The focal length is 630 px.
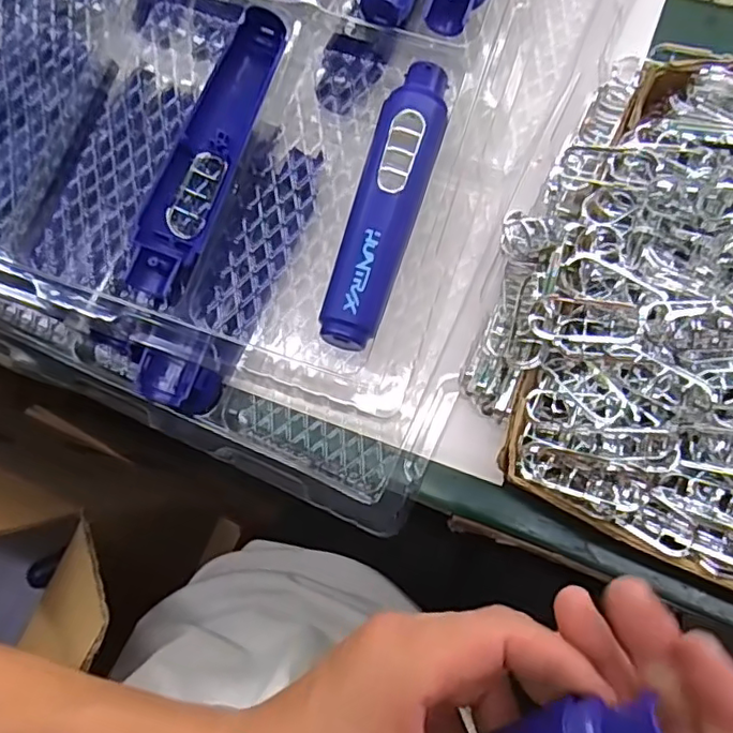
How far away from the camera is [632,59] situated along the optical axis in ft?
1.232

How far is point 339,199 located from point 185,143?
0.091 meters

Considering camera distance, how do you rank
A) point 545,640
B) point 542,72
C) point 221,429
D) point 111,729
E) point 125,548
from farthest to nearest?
point 125,548 > point 542,72 > point 221,429 > point 111,729 > point 545,640

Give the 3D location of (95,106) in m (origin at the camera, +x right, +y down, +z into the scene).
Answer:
(-0.162, -0.155, 0.375)

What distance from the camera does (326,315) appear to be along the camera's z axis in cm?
33.2

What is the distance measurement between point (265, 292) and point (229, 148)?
0.287ft

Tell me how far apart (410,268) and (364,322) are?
0.064 metres

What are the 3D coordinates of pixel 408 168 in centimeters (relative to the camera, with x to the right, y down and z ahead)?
(2.3, -10.9, 34.4)

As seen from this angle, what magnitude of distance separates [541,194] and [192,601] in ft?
1.258

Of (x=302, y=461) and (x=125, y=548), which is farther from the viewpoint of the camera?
(x=125, y=548)

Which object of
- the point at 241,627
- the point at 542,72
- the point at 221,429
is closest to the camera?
the point at 221,429

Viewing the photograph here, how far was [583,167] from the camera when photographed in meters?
0.339

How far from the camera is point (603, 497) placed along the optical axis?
30.0 cm

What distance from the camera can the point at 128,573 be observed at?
28.94 inches

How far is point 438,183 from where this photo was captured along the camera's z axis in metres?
0.370

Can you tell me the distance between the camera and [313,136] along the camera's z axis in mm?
369

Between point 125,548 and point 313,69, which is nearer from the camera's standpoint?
point 313,69

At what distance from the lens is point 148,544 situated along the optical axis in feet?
2.471

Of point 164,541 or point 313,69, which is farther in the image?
point 164,541

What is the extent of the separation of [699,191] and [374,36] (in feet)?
0.711

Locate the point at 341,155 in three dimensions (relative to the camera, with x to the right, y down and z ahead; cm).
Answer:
(-1.5, -12.3, 36.8)

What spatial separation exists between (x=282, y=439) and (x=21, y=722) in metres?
0.177

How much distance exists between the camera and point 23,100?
0.376 metres
